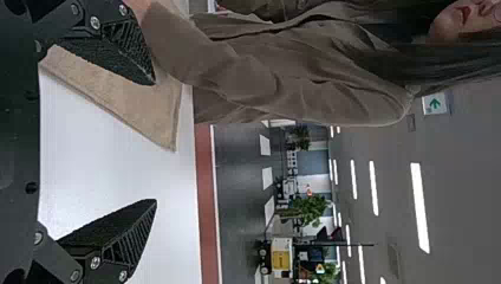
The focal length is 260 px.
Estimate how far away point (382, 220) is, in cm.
552.7
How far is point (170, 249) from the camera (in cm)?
50.3
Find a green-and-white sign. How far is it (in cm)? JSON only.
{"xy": [436, 103], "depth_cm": 274.0}
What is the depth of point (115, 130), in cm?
37.9
